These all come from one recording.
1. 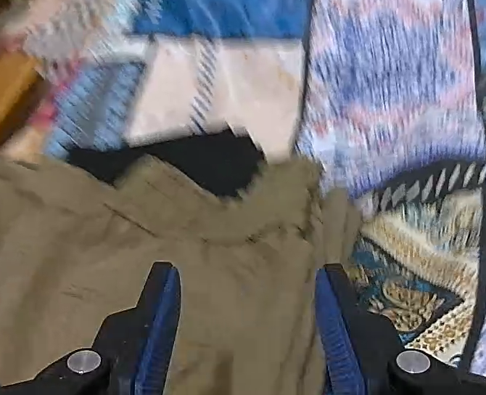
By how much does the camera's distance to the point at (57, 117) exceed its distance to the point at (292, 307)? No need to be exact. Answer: Something like 24 cm.
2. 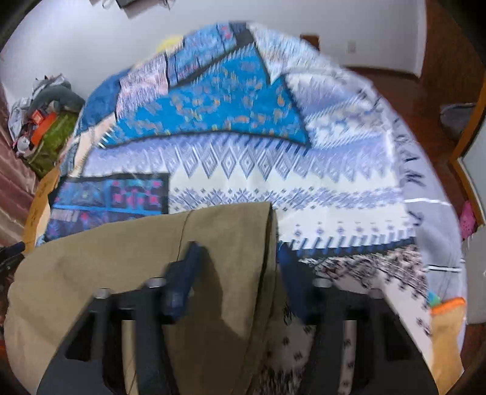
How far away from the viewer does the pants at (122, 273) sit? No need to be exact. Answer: I'd estimate 12 cm.
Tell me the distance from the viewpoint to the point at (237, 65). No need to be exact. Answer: 27 cm from the camera.
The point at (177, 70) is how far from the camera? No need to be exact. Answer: The camera is 35 cm from the point at (177, 70).
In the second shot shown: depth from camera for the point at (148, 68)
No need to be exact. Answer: Around 38 cm.
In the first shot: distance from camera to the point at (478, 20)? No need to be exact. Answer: Close to 37 cm.
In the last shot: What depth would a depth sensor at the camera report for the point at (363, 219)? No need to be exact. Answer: 13 cm or so.
